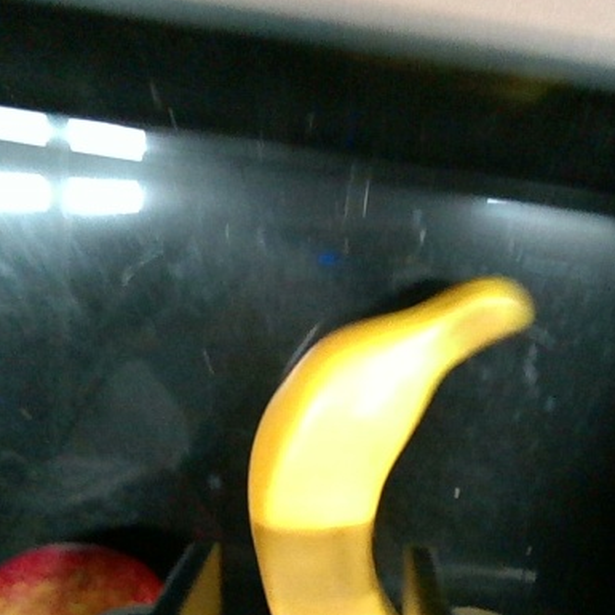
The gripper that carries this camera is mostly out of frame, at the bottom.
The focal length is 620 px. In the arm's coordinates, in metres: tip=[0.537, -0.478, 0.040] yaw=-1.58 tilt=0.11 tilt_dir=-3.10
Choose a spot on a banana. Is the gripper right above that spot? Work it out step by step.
Banana: pixel (342, 516)
Spot straight below the gripper: (311, 584)
Gap right in the image ≈ 0.009 m
Gap up in the image ≈ 0.017 m
Image right, in the arm's axes = (cos(yaw), sin(yaw)) = (cos(-1.58), sin(-1.58)) = (-0.009, -1.000)
Image up, in the arm's axes = (-sin(yaw), cos(yaw)) = (1.000, -0.009)
Move = gap right × image right + gap up × image up = 0.009 × (-0.009, -1.000) + 0.017 × (1.000, -0.009) = (0.017, -0.009) m
New position = tip + move = (0.537, -0.478) + (0.017, -0.009) = (0.554, -0.487) m
Length of the move = √(0.017² + (-0.009)²) = 0.019 m
Lined up (within 0.02 m)? 0.019 < 0.02, so yes
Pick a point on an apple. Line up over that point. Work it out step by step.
Apple: pixel (31, 606)
Spot straight below the gripper: (311, 584)
Gap right in the image ≈ -0.075 m
Gap up in the image ≈ -0.001 m
Image right, in the arm's axes = (cos(yaw), sin(yaw)) = (cos(-1.58), sin(-1.58)) = (-0.009, -1.000)
Image up, in the arm's axes = (-sin(yaw), cos(yaw)) = (1.000, -0.009)
Move = gap right × image right + gap up × image up = -0.075 × (-0.009, -1.000) + (-0.001) × (1.000, -0.009) = (0.000, 0.075) m
New position = tip + move = (0.537, -0.478) + (0.000, 0.075) = (0.537, -0.403) m
Length of the move = √(0.000² + 0.075²) = 0.075 m
Lined up before moving (within 0.02 m)? 0.075 ≥ 0.02, so no
